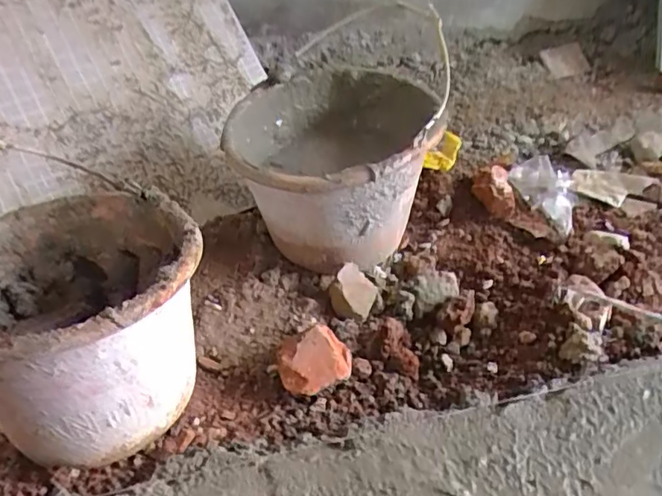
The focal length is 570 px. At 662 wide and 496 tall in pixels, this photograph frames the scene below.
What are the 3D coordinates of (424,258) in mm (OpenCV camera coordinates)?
(132, 15, 807)

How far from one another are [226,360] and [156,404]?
0.15 meters

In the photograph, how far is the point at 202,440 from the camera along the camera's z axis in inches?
22.05

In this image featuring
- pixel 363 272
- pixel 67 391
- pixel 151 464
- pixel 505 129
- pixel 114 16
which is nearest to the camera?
pixel 67 391

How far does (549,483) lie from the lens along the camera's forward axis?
1.570 ft

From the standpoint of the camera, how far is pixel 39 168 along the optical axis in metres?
0.81

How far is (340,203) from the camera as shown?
2.183 feet

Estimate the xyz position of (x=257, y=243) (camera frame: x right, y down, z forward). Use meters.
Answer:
(-0.104, -0.006, 0.809)

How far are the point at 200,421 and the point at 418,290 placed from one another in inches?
12.20

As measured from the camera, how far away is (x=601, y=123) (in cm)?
105.5

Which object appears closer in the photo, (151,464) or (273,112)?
(151,464)

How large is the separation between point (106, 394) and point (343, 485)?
219mm

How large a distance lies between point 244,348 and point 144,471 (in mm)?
188

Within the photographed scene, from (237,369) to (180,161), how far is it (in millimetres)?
372

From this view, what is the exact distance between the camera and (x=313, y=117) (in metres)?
0.85

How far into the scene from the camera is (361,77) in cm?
84.4

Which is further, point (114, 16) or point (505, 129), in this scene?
point (505, 129)

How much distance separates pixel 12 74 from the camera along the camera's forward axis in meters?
0.83

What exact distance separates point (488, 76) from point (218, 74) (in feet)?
1.84

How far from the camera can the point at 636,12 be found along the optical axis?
4.315 feet

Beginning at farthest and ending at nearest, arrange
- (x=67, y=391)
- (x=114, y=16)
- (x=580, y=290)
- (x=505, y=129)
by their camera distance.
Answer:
(x=505, y=129) > (x=114, y=16) > (x=580, y=290) > (x=67, y=391)

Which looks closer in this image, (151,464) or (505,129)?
(151,464)

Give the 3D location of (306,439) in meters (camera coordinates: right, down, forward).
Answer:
(-0.023, 0.183, 0.546)
